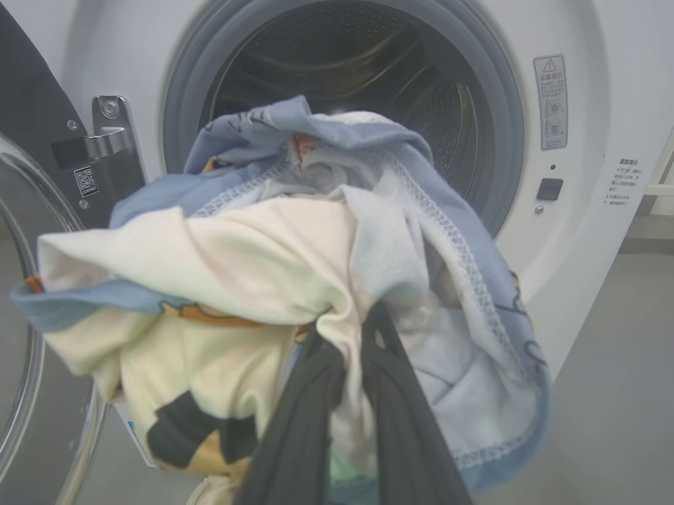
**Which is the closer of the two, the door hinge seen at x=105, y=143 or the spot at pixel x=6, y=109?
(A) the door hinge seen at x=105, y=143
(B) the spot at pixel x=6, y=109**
B

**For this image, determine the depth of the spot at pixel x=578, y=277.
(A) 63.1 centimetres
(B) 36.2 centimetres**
B

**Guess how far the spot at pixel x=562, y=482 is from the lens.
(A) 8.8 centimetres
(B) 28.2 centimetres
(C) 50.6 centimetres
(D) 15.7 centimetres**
C

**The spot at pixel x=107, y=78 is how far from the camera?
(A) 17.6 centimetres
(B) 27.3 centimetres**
B

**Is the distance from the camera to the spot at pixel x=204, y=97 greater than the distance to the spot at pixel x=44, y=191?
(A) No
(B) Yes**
B

